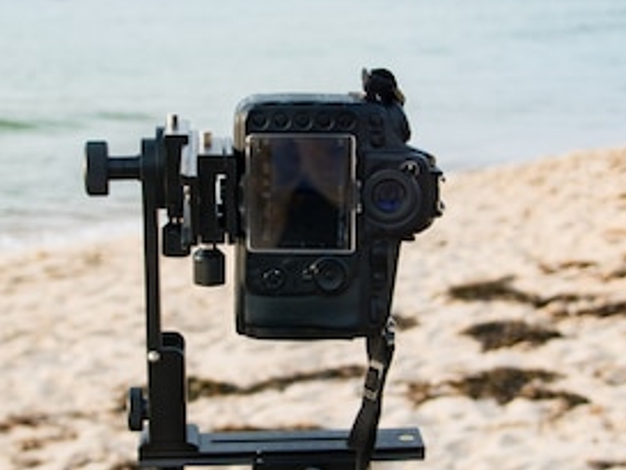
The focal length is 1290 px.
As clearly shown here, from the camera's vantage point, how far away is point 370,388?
164 centimetres

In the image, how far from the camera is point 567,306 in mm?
5703

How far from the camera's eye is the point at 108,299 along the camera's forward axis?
6510mm

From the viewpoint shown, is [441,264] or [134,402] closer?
[134,402]

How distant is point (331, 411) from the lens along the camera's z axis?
4.58 m

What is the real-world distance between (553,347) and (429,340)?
513mm

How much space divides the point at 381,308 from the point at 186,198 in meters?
0.29

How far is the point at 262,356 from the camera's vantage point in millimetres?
5232

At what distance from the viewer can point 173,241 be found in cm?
165

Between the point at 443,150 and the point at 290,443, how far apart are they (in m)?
13.0

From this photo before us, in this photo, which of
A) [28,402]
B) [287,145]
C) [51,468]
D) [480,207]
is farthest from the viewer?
[480,207]

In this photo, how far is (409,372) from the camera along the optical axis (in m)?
4.88

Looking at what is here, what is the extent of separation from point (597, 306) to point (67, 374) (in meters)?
2.29

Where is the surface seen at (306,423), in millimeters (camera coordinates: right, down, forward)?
(-25, 645, 4433)

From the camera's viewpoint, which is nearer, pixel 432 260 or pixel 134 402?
pixel 134 402

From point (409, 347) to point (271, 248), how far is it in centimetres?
369

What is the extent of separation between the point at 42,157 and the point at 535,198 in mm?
7610

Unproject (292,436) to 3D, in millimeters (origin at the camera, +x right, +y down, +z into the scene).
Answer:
(-29, 277, 1772)

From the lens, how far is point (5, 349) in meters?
5.53

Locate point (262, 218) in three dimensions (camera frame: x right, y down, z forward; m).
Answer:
(-0.06, -0.02, 1.60)

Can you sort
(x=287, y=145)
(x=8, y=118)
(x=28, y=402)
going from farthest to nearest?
1. (x=8, y=118)
2. (x=28, y=402)
3. (x=287, y=145)

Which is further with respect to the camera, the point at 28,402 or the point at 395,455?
the point at 28,402

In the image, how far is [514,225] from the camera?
7842mm
